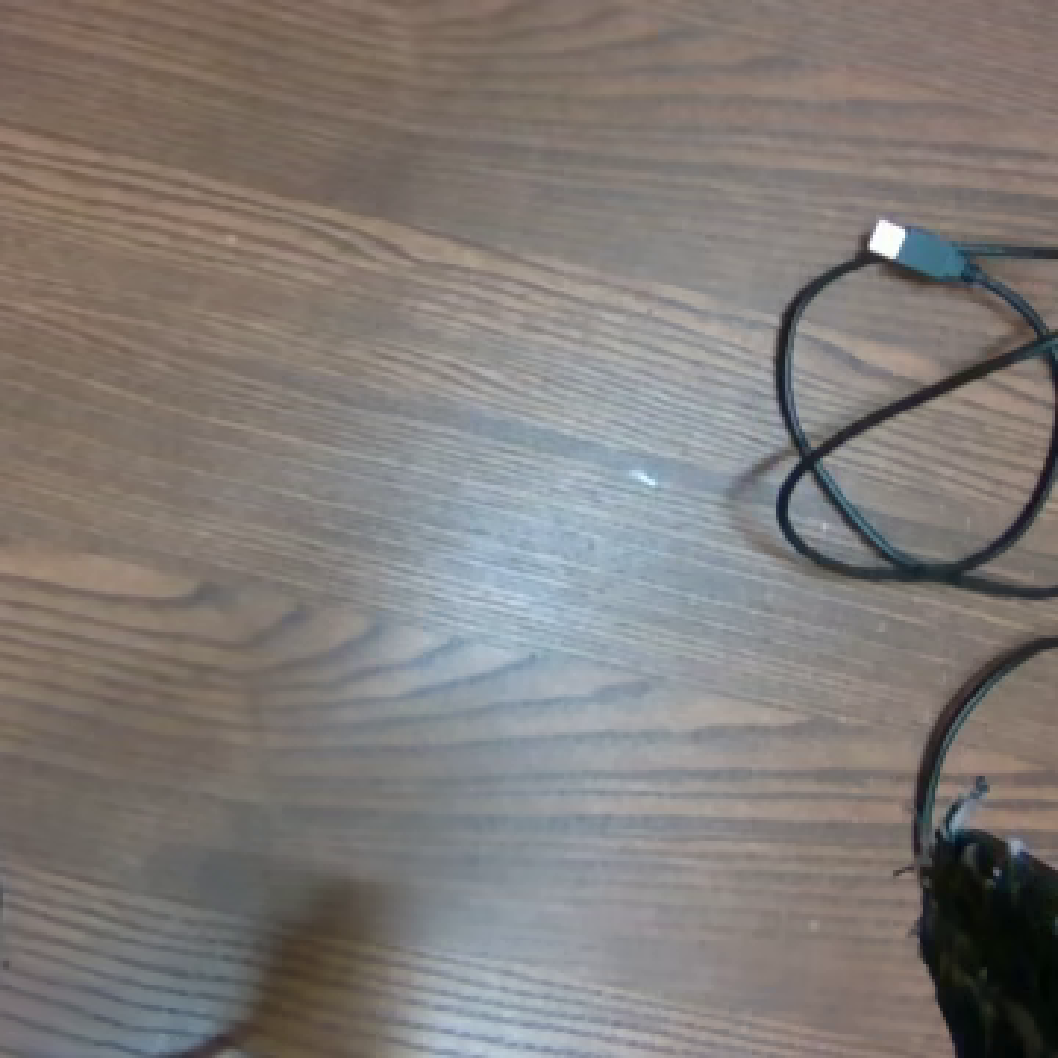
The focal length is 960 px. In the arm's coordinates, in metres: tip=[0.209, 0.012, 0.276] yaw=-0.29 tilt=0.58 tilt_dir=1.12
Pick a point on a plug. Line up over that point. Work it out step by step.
Plug: at (912, 248)
Spot straight below the gripper: (394, 698)
Offset right in the image ≈ 0.214 m
Offset up in the image ≈ 0.189 m
Image right, in the arm's axes = (cos(yaw), sin(yaw)) = (cos(-0.29), sin(-0.29)) = (0.958, -0.286)
Image up, in the arm's axes = (-sin(yaw), cos(yaw)) = (0.286, 0.958)
Move = offset right * image right + offset up * image up = 0.214 * (0.958, -0.286) + 0.189 * (0.286, 0.958) = (0.259, 0.120) m
Target = tip + move = (0.209, 0.012) + (0.259, 0.120) = (0.468, 0.132) m
Length of the move = sqrt(0.259^2 + 0.120^2) = 0.285 m
Already lined up (within 0.02 m)? 0.285 >= 0.02, so no
